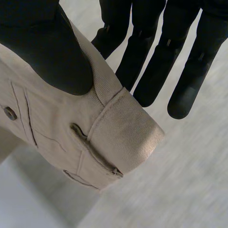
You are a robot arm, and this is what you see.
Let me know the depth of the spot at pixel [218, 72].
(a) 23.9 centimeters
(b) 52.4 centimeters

b

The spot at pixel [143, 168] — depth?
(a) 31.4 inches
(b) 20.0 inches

b

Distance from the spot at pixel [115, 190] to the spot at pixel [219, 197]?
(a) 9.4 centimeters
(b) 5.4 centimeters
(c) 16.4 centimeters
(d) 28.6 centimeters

d

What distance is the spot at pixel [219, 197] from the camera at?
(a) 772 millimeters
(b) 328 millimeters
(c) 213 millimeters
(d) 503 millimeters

d

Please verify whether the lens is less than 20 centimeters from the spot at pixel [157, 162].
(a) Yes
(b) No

b

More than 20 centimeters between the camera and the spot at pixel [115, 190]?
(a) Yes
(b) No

a

